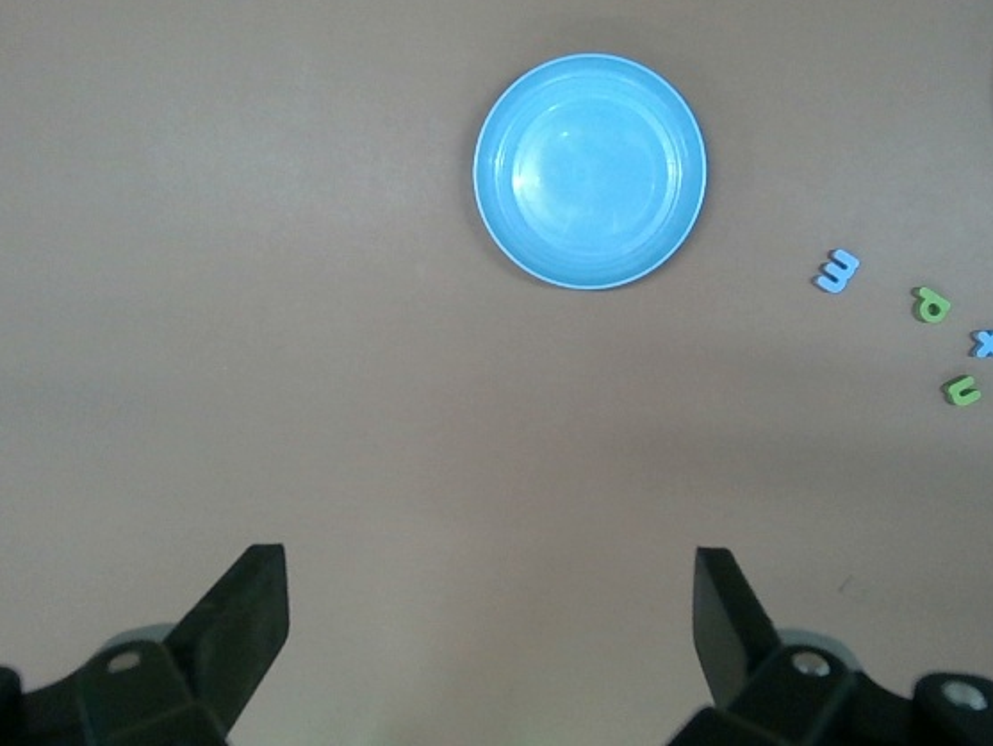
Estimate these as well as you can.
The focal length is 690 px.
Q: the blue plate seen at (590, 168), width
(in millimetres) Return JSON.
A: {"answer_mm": 198}
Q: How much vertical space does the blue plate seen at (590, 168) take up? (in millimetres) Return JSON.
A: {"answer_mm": 21}
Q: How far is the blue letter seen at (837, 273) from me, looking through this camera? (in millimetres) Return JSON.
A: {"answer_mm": 619}
